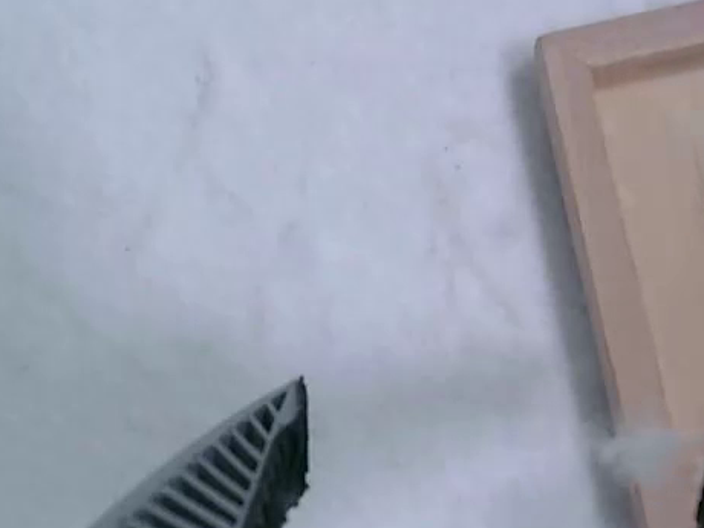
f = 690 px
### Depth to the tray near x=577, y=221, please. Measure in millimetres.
About 143 mm from the camera.

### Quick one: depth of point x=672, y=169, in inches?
It's roughly 5.7 in from the lens.

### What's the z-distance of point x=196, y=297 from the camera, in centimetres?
Estimated at 15.6 cm.

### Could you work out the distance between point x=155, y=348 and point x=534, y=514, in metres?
Looks like 0.090 m.

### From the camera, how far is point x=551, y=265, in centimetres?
Estimated at 14.8 cm.

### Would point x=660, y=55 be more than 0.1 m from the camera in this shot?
Yes

